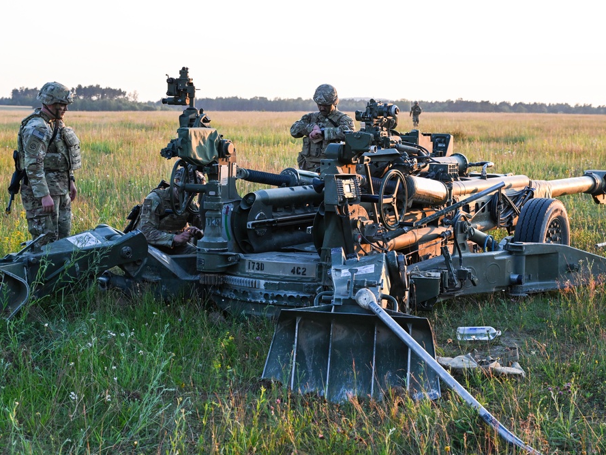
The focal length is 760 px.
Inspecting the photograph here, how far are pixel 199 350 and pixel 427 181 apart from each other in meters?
2.67

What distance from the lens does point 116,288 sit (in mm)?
7012

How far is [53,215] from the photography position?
26.4ft

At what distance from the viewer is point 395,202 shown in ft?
22.0

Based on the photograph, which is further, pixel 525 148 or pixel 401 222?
pixel 525 148

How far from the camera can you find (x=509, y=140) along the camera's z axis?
84.6ft

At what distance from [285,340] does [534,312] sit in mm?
3057

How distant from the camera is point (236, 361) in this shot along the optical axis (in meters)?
5.77

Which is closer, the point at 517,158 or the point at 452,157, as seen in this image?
the point at 452,157

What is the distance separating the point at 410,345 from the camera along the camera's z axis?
4.79 metres

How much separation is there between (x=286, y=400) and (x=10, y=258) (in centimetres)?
293

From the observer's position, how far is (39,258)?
21.2ft

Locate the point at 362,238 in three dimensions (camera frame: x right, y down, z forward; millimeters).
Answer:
(499, 91, 6368)

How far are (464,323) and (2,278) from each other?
4.04 metres

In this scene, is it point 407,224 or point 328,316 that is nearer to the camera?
point 328,316

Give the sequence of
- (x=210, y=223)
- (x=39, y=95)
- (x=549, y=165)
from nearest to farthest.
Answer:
(x=210, y=223)
(x=39, y=95)
(x=549, y=165)

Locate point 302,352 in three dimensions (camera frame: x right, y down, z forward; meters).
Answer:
(0.00, 0.85, 5.21)

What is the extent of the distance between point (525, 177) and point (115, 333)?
5.65 meters

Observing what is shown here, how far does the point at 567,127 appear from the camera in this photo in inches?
1408

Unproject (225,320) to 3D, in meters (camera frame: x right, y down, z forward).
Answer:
(-0.68, 0.82, 6.70)

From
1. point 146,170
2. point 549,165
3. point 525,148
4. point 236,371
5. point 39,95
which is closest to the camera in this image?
point 236,371

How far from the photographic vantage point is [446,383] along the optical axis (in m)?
4.88

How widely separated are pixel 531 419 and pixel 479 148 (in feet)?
55.3
